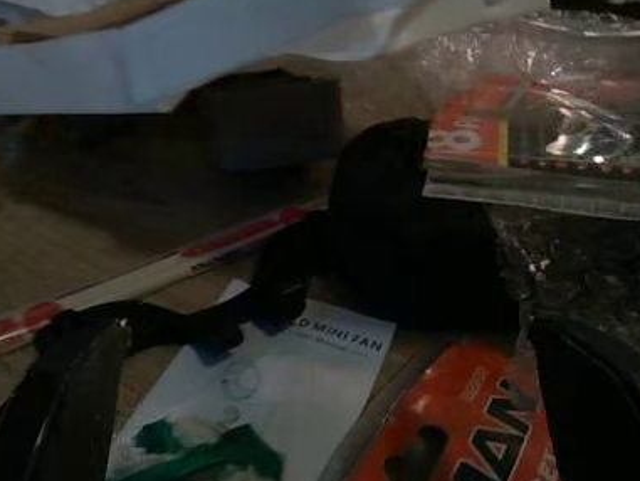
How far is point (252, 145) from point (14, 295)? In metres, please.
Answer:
It's about 0.093m.
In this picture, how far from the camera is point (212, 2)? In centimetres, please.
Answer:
Depth: 16.5cm.
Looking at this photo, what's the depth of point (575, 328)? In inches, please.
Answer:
Maybe 3.8in.
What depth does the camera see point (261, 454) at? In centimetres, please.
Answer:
15.1cm or so.
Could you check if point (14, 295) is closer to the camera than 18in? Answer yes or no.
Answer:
yes
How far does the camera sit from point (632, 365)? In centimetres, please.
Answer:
That's 8.7cm.
